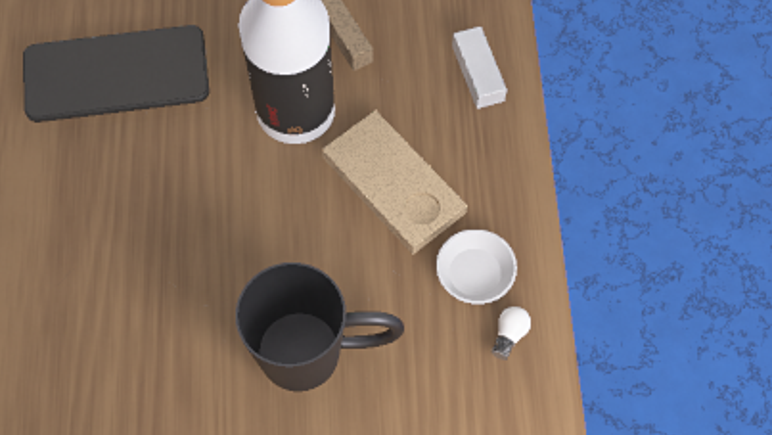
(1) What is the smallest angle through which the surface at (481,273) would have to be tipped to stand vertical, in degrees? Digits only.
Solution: 90
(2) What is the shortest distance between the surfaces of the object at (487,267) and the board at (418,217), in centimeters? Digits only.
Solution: 1.3
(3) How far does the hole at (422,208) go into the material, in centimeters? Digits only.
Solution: 0.5
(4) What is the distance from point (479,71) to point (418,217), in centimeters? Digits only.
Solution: 13.7
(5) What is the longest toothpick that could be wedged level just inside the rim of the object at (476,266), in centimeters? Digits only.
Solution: 5.7
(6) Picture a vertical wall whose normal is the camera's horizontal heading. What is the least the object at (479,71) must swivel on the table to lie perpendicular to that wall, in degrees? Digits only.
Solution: 19
